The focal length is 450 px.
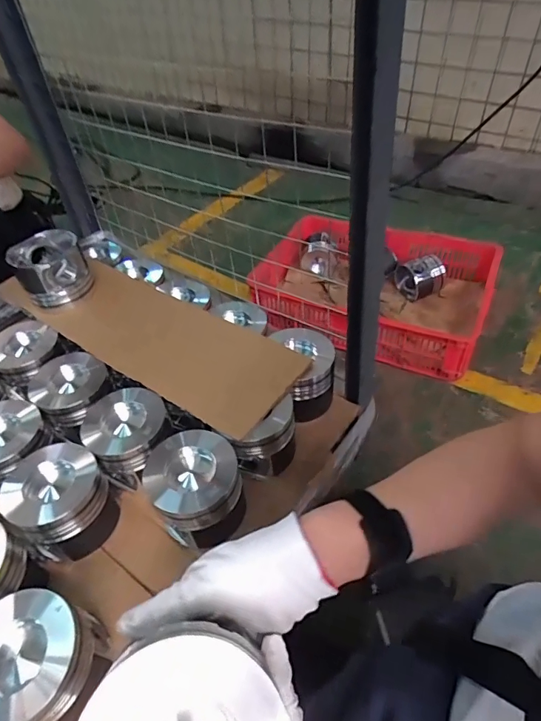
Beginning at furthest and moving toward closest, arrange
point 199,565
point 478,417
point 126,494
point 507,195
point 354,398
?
point 507,195
point 478,417
point 354,398
point 126,494
point 199,565

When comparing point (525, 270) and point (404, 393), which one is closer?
point (404, 393)

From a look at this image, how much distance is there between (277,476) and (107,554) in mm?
238

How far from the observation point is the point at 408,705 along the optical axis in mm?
340

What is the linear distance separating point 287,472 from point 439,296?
0.88 meters

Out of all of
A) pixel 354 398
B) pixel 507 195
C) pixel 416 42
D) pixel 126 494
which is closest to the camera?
pixel 126 494

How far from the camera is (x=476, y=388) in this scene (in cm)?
106.7

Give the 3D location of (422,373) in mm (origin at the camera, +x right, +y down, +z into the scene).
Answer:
(376, 31, 1108)

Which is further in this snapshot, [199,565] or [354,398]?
[354,398]

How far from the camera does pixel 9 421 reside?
2.038 feet

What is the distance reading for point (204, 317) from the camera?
0.71 m

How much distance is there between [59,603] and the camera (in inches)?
17.32

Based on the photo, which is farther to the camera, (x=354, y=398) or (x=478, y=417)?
(x=478, y=417)

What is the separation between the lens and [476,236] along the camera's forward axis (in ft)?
5.61

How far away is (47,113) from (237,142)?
1.395 feet

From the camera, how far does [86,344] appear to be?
0.69m

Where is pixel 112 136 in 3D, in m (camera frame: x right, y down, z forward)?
(-0.249, -0.353, 0.703)

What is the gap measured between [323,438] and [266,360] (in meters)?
0.15

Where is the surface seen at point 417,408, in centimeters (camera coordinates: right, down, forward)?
(34.2, 11.2, 104.5)

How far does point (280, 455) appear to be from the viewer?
0.62 meters

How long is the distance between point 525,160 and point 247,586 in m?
2.07

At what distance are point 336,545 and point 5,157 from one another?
842 millimetres

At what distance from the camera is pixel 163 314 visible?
2.323 ft
